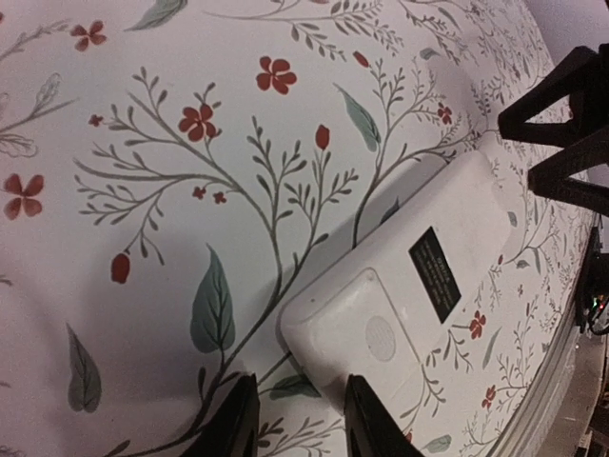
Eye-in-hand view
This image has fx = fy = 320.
Give an estimate of the distance between point (458, 235) and point (566, 382). In mm, please.

~366 mm

Give an estimate of the distance between point (368, 210) and point (410, 269). In mm, please.

~30 mm

Give an estimate of the distance between point (123, 154) and point (37, 185). In mm, please.

~27 mm

Give me the range from the camera to point (123, 154). In mm, please.

~83 mm

How far back from the lens is point (410, 269)? In mm, please.

~111 mm

Check whether the distance from the camera to point (458, 235) is below 80 mm.

no

Looking at this photo, what's the depth of point (37, 185)? In mm, please.

~70 mm

